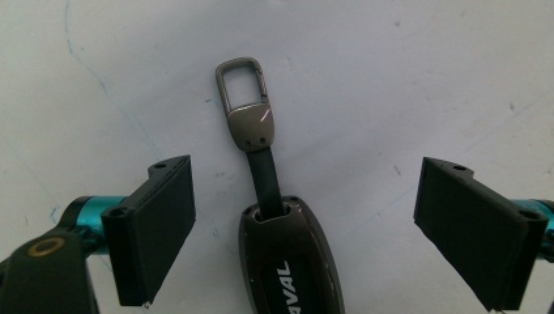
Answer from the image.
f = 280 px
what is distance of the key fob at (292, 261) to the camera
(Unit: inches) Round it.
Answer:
about 5 inches
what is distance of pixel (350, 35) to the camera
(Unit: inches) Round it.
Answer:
about 5 inches
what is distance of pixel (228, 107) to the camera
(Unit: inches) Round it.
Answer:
about 5 inches
